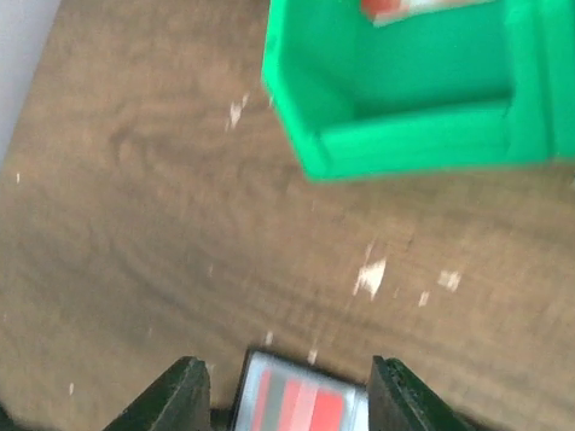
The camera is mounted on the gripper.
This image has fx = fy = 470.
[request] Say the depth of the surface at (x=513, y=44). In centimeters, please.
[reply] 17.4 cm.
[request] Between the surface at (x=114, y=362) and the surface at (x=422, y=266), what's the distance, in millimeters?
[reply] 258 mm.
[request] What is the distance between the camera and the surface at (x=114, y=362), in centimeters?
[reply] 37.0 cm.
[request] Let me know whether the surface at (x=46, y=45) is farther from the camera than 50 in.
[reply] No.
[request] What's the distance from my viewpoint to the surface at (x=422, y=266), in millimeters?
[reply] 248 mm.
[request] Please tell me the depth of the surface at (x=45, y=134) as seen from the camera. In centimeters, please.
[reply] 51.1 cm.
